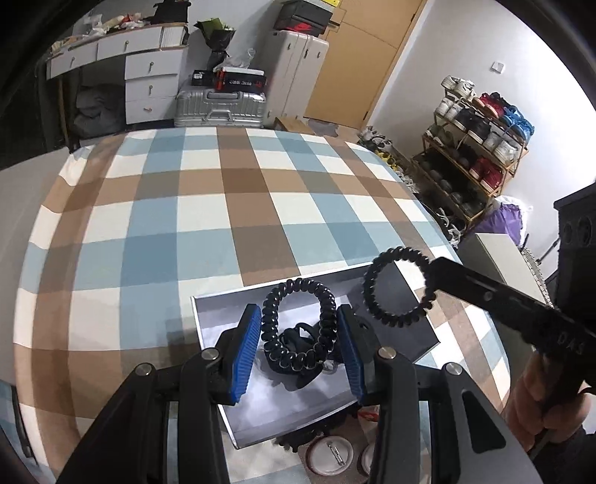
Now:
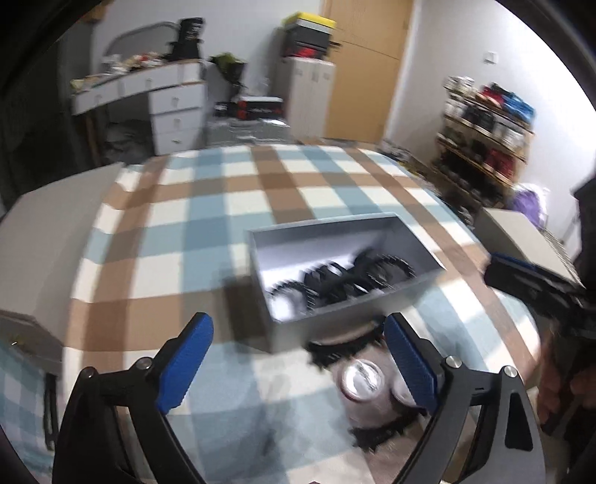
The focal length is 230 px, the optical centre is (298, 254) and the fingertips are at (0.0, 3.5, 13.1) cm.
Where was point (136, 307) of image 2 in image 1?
[73, 362]
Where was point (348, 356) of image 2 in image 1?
[316, 432]
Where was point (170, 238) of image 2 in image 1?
[108, 263]
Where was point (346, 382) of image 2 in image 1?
[313, 459]
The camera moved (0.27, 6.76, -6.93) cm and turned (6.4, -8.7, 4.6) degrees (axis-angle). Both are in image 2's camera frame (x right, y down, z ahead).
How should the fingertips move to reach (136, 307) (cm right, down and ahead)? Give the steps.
In image 1: (73, 362)
Lens distortion: too large to triangulate
Depth by eye ~ 19.6 cm
Right of the camera ~ -17.4 cm
Down from the camera ~ 5.7 cm
Offset = (right, down, depth) - fingertips = (-17.4, 5.7, 19.6) - (0.0, 3.5, 13.1) = (-17.4, 2.2, 6.5) cm
Between the fingers? no
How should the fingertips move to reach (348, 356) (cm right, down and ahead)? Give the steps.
In image 1: (316, 432)
Lens distortion: too large to triangulate
Depth by eye ~ 19.4 cm
Right of the camera ~ 4.6 cm
Down from the camera ~ 9.4 cm
Offset = (right, down, depth) - fingertips = (4.6, 9.4, 19.4) - (0.0, 3.5, 13.1) = (4.6, 5.9, 6.3) cm
Between the fingers? no
